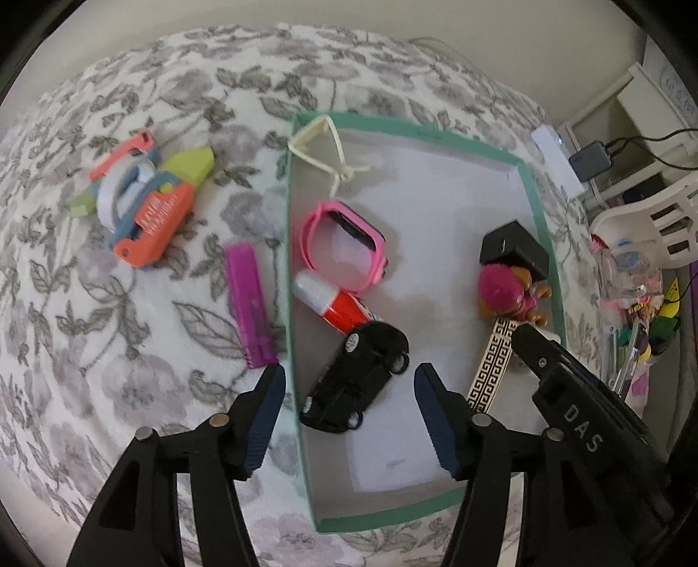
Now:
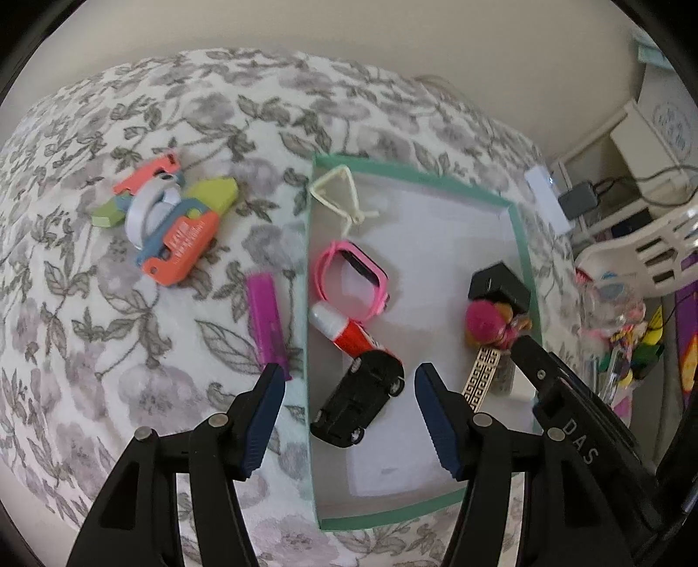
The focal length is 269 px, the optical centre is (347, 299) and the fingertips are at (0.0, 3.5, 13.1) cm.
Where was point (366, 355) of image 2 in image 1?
[364, 331]
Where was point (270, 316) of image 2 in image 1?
[252, 292]
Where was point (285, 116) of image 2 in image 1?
[265, 81]
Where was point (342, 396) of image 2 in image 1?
[336, 379]
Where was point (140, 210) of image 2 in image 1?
[110, 190]
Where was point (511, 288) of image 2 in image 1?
[528, 250]
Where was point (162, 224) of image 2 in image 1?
[134, 203]
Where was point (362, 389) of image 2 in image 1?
[359, 370]
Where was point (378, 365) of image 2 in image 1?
[377, 341]
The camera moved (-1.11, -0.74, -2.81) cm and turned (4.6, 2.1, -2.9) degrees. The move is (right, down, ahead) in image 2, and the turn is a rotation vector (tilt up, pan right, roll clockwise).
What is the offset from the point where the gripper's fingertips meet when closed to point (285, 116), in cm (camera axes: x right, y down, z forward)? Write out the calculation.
Same point in image 1: (265, 81)
Lens distortion: too large to triangulate
Depth by eye ≈ 24.0 cm
Right of the camera ≈ -6.9 cm
Down from the camera ≈ -20.2 cm
Offset = (right, down, depth) - fingertips = (-6.9, -20.2, 24.0) - (0.0, 3.5, 13.1) = (-6.9, -23.7, 10.9) cm
Between the fingers? no
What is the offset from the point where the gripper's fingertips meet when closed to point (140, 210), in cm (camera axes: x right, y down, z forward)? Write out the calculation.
Same point in image 1: (110, 190)
Lens distortion: too large to triangulate
Depth by eye ≈ 14.3 cm
Right of the camera ≈ -14.9 cm
Down from the camera ≈ -6.4 cm
Offset = (right, down, depth) - fingertips = (-14.9, -6.4, 14.3) - (0.0, 3.5, 13.1) = (-14.9, -9.9, 1.2) cm
Between the fingers? no
